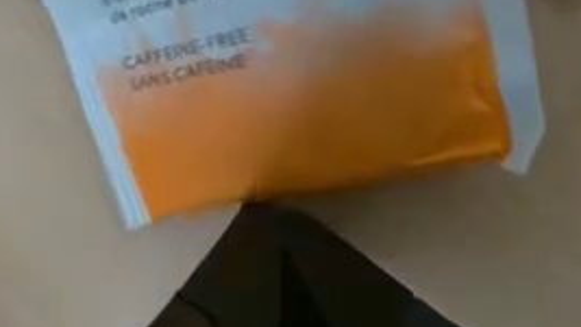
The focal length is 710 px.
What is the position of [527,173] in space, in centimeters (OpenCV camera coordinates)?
(2.9, 0.1, 9.1)

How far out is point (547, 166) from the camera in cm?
9.1

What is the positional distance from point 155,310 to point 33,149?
0.032 metres

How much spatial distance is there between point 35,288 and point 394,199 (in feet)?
0.205

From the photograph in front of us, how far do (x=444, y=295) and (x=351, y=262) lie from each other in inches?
0.91

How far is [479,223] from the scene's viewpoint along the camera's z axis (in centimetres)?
9.5

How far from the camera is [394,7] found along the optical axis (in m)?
0.089

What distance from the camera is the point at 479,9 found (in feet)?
0.287

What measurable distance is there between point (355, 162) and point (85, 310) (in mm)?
54

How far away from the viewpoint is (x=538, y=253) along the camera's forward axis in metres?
0.094

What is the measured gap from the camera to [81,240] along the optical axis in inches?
4.42

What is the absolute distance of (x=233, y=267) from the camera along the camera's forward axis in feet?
0.261

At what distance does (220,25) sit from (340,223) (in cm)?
3.2

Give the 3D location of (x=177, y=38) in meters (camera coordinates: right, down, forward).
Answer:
(-0.015, -0.017, 0.094)

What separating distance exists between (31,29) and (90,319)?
49 millimetres

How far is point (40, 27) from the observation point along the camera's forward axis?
0.102m

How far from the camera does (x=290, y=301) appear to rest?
3.38 inches

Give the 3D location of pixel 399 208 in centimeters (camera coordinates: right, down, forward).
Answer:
(1.4, 0.6, 9.7)
